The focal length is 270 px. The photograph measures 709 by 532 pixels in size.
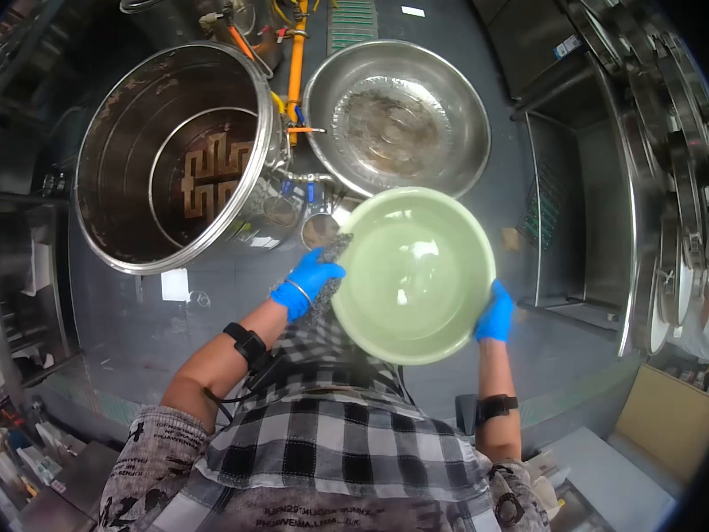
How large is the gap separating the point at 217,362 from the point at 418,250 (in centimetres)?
42.1

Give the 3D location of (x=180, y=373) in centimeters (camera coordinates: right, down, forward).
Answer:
(-21.5, 13.6, 27.2)

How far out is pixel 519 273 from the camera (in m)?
1.368

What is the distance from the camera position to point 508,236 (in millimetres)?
1350

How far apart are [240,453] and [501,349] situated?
415 mm

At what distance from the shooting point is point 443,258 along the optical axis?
544 mm

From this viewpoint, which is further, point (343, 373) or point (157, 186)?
point (157, 186)

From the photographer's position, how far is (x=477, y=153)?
1087 mm

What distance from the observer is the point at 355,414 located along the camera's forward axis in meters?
0.225

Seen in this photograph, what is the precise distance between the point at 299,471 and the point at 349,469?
41mm

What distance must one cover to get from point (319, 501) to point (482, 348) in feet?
1.263

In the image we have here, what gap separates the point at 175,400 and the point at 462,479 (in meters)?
0.299

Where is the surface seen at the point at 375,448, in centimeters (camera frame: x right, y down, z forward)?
(2.1, 15.5, 19.5)

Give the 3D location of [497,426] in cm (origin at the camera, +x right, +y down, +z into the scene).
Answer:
(22.6, 24.4, 32.4)

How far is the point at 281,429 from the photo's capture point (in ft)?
0.595

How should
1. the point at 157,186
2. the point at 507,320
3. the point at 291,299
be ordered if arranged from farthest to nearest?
the point at 157,186
the point at 507,320
the point at 291,299

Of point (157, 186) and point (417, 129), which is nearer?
point (157, 186)

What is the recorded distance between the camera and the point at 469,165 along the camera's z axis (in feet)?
3.615

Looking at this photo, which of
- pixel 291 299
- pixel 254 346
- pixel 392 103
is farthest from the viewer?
pixel 392 103

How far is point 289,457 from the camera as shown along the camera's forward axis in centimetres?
15.8

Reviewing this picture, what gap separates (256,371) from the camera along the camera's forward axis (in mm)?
340

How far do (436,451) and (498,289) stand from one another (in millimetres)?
347

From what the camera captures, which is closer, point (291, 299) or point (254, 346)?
point (254, 346)
